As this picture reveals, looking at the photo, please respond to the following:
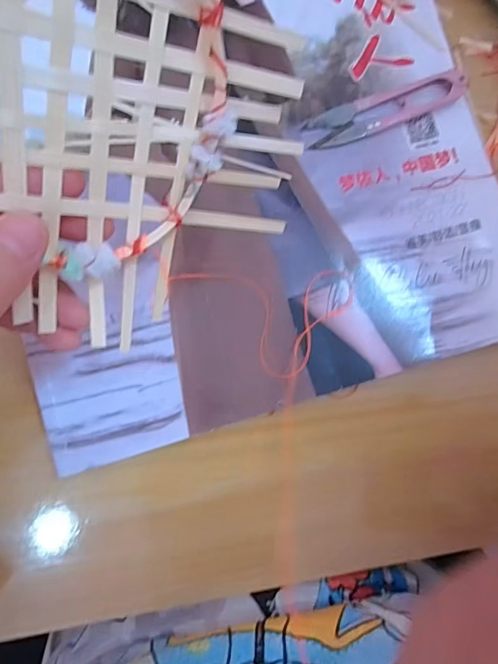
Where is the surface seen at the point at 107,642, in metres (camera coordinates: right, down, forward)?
(-0.081, 0.177, 0.252)

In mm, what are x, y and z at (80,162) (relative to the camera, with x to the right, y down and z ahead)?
(-59, -59, 155)

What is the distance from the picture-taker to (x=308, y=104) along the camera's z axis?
26.3 centimetres

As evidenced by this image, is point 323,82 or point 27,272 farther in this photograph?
point 323,82

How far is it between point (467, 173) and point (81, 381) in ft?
0.831

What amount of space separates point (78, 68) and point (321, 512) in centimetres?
23.3

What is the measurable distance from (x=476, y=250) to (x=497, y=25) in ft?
0.498

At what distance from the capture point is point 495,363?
267 millimetres

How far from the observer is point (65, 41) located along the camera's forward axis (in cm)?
13.5

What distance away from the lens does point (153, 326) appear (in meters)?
0.240

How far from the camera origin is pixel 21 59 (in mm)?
132

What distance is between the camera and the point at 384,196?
0.264 m

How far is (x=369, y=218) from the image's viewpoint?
26.2 cm

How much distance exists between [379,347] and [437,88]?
0.526 ft

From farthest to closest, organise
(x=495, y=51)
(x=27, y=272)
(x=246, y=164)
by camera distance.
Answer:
(x=495, y=51) → (x=246, y=164) → (x=27, y=272)

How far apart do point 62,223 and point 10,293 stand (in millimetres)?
35

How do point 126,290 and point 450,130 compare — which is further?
point 450,130

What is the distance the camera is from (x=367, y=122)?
0.857 feet

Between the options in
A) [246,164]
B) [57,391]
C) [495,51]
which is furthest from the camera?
[495,51]

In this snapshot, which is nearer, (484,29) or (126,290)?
(126,290)

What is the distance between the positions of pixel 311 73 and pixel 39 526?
0.300 meters

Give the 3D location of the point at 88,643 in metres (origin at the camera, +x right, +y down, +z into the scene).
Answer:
(-0.094, 0.181, 0.256)

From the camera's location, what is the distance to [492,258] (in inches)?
10.30
